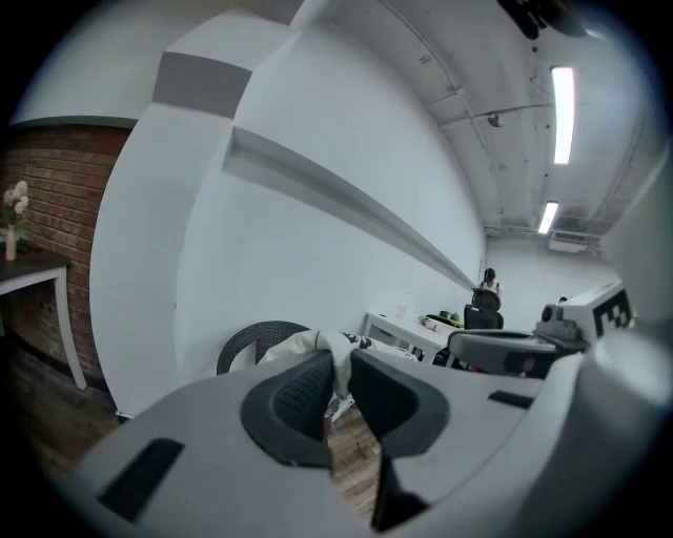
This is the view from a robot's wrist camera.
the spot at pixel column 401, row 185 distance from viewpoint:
103.1 centimeters
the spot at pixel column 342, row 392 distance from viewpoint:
9.8 centimeters
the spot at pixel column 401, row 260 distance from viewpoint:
136.4 centimeters
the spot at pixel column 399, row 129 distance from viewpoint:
97.9 centimeters
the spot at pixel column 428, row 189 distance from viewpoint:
127.0 centimeters
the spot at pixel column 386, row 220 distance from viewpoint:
116.1 centimeters
